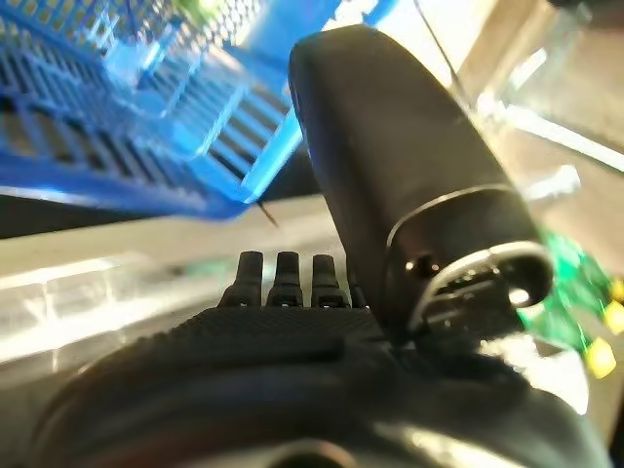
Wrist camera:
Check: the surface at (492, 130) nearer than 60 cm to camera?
No.
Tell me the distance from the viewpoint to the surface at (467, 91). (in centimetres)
107.0 cm.
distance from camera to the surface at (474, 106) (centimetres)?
110.0 cm.
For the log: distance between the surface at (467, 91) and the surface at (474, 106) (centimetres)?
6.7 cm.
